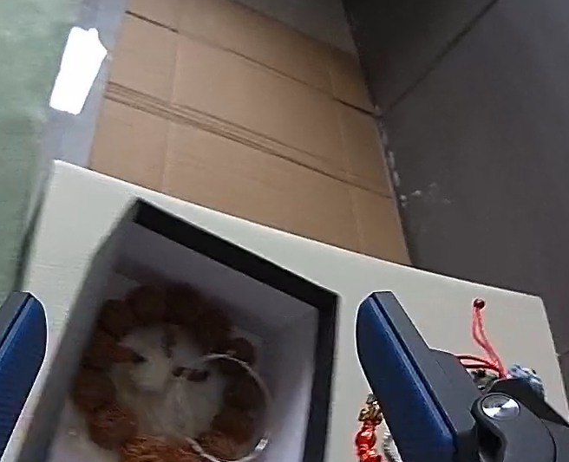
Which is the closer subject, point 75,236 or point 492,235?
point 75,236

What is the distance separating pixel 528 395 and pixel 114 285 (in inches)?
6.87

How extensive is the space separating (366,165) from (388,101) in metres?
0.221

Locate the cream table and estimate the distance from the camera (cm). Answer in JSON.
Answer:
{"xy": [472, 293], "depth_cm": 41.1}

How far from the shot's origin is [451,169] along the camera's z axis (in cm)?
108.6

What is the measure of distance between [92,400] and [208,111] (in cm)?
87.7

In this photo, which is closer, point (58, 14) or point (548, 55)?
point (58, 14)

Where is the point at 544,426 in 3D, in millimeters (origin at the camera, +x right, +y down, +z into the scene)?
(44, 33, 78)

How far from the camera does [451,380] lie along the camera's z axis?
3.62 inches

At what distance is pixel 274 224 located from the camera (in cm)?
96.5

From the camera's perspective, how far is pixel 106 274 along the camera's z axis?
0.191 meters

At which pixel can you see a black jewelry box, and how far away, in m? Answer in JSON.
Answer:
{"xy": [316, 388], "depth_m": 0.221}

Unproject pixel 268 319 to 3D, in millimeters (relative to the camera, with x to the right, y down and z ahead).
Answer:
(-7, 43, 256)

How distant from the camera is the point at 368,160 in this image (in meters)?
1.232

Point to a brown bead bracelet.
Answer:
(125, 423)

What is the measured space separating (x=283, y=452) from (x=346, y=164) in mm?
1006

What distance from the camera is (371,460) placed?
11.13 inches

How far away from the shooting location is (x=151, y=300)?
0.232 metres

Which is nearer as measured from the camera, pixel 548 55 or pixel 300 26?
pixel 548 55

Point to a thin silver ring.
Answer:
(238, 414)

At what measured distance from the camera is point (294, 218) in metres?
1.000
